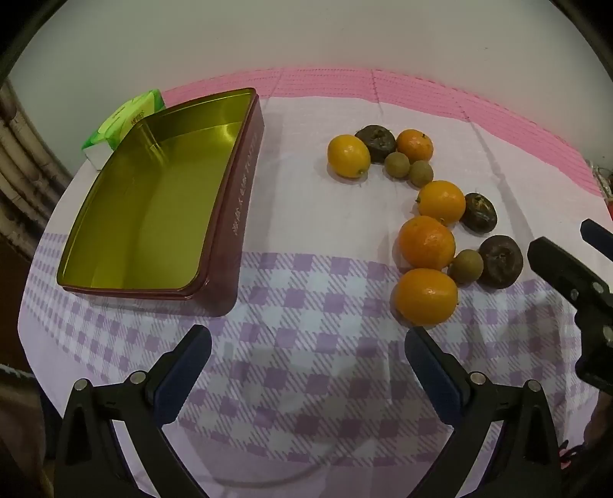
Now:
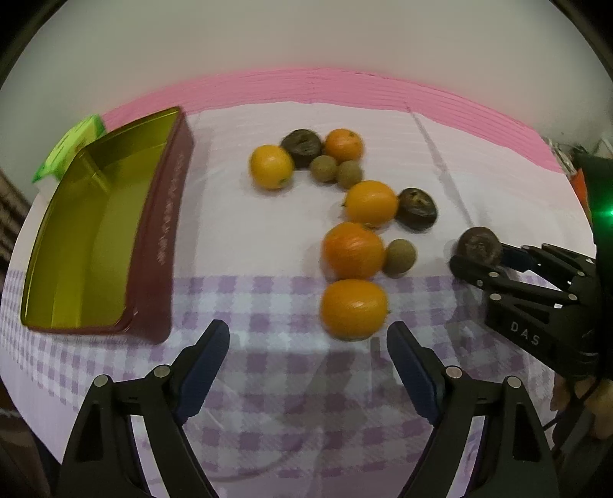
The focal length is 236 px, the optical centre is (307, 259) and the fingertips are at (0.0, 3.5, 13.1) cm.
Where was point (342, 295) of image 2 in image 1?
[419, 281]
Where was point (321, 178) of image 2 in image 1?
[395, 174]
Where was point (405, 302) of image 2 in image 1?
[466, 299]
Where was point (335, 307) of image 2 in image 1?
[413, 292]
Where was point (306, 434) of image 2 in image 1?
[365, 421]
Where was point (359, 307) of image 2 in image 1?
[435, 294]
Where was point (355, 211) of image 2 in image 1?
[428, 207]
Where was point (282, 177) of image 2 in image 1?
[361, 167]
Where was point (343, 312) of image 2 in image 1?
[424, 298]
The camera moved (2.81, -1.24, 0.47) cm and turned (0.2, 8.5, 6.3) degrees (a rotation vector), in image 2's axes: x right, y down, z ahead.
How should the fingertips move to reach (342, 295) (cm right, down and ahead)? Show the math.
Same point in image 1: (419, 281)
Lens distortion: too large to triangulate
Depth ≈ 12.5 cm
Right of the camera = (x - centre x) × depth / focal length = (342 - 307) × 12.5 / 236 = 1.9 cm
Down from the camera = (y - centre y) × depth / focal length = (295 - 259) × 12.5 / 236 = 1.9 cm
Offset = (right, down, depth) - fingertips = (1.9, 1.9, 12.5) - (0.0, 3.5, 13.1) = (1.9, -1.6, -0.6) cm
Between the fingers? maybe
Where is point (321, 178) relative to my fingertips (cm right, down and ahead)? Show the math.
Same point in image 1: (395, 174)
Lens distortion: too large to triangulate
Depth ≈ 19.1 cm
Right of the camera ≈ 1.2 cm
Down from the camera ≈ -6.8 cm
Offset = (right, down, depth) - fingertips = (1.2, -6.8, 19.1) - (0.0, 3.5, 13.1) = (1.2, -10.3, 6.0) cm
Between the fingers? no
